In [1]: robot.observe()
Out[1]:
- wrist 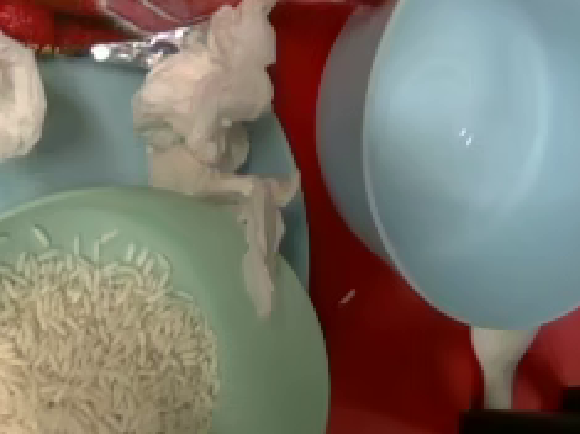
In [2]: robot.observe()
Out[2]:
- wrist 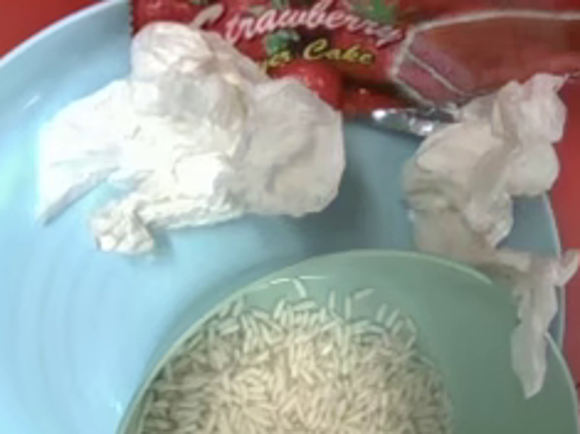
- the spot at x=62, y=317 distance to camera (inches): 8.3
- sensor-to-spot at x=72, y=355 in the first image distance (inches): 8.2
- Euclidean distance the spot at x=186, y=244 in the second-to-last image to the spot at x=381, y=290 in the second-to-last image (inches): 3.3
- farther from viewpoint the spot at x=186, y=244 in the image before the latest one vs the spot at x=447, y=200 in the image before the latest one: spot at x=447, y=200 in the image before the latest one
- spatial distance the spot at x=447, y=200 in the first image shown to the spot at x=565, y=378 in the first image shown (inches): 4.0
